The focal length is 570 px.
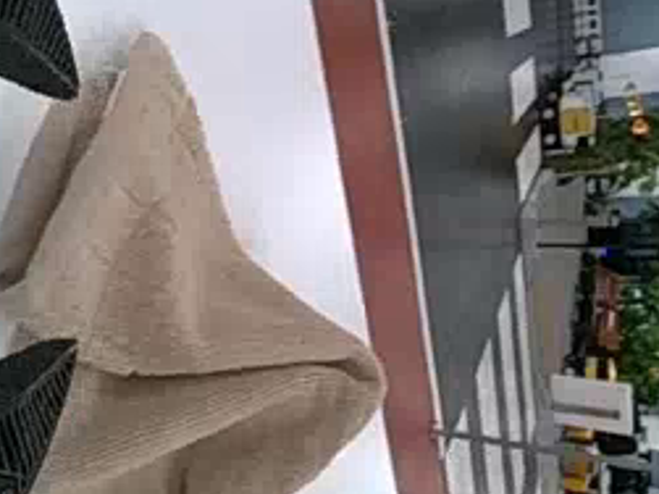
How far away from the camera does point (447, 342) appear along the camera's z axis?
3.81 m

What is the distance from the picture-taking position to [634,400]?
9515mm

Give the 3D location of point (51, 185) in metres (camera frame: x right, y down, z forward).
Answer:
(-0.136, -0.030, 0.267)

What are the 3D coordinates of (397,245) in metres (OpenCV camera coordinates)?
(0.351, -0.011, 3.021)

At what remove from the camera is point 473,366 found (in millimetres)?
4464

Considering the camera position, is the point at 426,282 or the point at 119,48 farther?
the point at 426,282

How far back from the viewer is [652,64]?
12.74 metres

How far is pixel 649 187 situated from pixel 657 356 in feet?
10.82

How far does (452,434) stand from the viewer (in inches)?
134.42

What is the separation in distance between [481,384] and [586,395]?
10.204 ft

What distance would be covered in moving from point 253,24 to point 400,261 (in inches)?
106.96

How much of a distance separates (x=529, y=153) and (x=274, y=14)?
725.3 centimetres

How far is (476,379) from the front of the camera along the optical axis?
14.782 feet

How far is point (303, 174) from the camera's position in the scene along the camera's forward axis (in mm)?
460

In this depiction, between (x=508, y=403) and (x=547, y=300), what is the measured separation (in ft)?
9.08

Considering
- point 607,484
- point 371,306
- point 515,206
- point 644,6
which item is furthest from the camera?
point 644,6

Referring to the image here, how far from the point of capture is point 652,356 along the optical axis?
9.94 metres

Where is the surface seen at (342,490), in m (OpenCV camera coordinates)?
(0.011, 0.220, 0.528)

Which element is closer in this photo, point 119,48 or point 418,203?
point 119,48

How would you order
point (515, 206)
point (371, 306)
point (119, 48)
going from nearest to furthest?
1. point (119, 48)
2. point (371, 306)
3. point (515, 206)

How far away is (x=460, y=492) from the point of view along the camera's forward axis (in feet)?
13.04

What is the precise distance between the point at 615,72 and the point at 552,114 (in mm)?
6136

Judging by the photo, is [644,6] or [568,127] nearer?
[568,127]
